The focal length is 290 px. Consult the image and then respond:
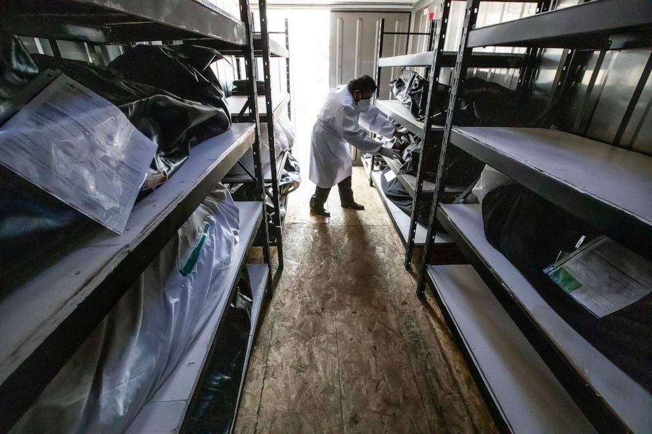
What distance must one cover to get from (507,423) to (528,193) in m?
0.78

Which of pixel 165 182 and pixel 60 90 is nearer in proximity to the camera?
pixel 60 90

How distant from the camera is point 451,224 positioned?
133 cm

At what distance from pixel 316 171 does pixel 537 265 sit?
6.26ft

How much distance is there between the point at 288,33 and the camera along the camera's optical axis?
2854 mm

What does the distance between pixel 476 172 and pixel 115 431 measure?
80.3 inches

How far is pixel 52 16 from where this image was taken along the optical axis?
85 centimetres

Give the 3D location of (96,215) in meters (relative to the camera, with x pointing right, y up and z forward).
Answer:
(-0.36, 0.00, 0.46)

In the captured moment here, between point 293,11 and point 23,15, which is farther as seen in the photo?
point 293,11

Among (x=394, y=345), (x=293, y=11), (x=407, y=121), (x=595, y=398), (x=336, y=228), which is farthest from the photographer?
(x=293, y=11)

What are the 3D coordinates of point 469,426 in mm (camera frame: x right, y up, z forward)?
(544, -794, 1110)

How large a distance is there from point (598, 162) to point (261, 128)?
1590mm

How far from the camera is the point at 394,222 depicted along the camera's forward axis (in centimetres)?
227

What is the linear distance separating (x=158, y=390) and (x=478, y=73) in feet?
8.17

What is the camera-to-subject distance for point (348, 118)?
7.80 feet

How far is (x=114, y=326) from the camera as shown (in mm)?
621

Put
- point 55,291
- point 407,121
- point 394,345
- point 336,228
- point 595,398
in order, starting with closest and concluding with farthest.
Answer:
point 55,291
point 595,398
point 394,345
point 407,121
point 336,228

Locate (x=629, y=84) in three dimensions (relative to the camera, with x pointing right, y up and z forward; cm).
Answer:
(114, 50, 111)

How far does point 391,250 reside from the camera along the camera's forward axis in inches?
85.6

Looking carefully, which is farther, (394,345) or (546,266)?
(394,345)

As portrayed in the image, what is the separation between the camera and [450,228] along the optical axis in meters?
1.33

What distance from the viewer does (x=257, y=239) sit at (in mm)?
1717

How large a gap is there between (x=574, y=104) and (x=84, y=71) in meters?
1.86
